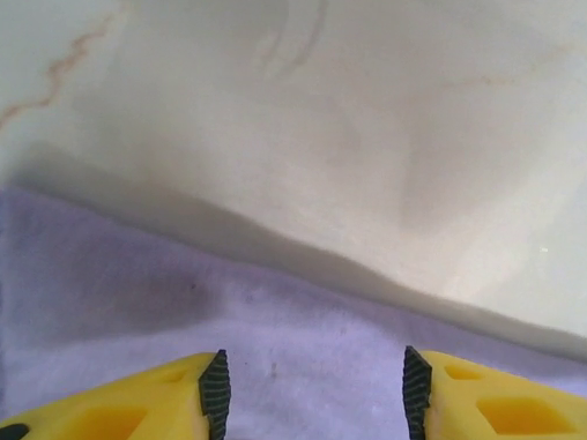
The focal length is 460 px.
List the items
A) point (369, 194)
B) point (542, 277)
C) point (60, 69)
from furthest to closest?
point (542, 277) > point (369, 194) > point (60, 69)

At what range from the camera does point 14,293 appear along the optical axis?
0.328ft

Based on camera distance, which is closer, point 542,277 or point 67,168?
point 67,168

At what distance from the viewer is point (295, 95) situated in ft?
0.306

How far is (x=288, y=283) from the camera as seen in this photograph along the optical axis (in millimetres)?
115

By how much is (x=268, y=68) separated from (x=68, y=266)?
60mm

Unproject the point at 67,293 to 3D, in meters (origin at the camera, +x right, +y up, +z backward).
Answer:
(-0.050, -0.016, -0.103)

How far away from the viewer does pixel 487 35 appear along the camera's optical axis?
9.4cm

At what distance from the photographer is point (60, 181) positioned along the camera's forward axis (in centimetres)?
9.4

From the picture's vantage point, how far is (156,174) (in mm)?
96

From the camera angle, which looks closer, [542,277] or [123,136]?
[123,136]

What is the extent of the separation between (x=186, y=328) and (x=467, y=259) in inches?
2.99

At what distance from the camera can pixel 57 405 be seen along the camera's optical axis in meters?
0.071

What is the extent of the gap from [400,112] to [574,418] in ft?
0.214

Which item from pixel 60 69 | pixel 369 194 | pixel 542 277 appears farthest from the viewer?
pixel 542 277

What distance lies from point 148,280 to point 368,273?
0.054 m

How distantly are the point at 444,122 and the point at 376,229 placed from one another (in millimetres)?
30

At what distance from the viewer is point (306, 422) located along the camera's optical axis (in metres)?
0.139

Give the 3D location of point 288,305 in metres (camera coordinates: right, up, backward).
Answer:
(-0.001, -0.022, -0.118)

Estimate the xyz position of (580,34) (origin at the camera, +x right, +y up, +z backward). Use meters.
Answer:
(0.064, 0.042, -0.098)

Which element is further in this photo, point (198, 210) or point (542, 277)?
point (542, 277)

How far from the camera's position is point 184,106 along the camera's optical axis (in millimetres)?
91

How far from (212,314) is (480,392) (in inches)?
2.56
